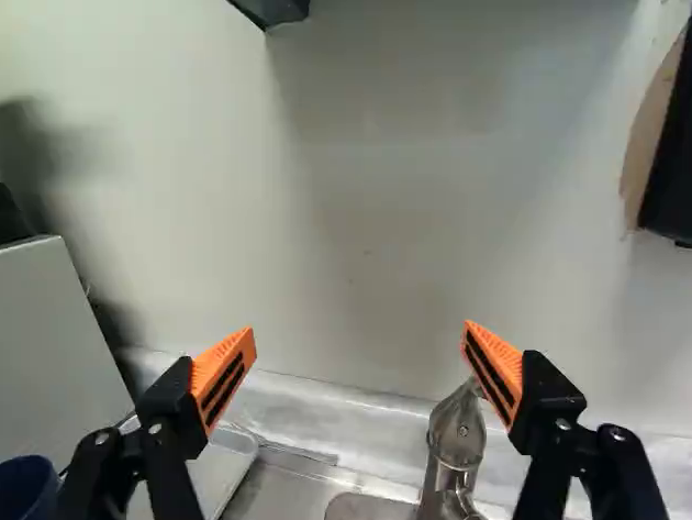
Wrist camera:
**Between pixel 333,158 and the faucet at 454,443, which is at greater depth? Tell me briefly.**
That's pixel 333,158.

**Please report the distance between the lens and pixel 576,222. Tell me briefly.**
236 mm.

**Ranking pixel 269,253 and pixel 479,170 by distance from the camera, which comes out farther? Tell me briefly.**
That's pixel 269,253.

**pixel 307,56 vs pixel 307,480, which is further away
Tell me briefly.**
That's pixel 307,480.

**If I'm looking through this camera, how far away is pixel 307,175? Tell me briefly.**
Maybe 296 mm.

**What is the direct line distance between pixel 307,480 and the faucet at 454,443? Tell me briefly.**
My estimate is 247 mm.

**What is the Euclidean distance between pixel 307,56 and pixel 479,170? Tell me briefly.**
They're about 197 mm apart.

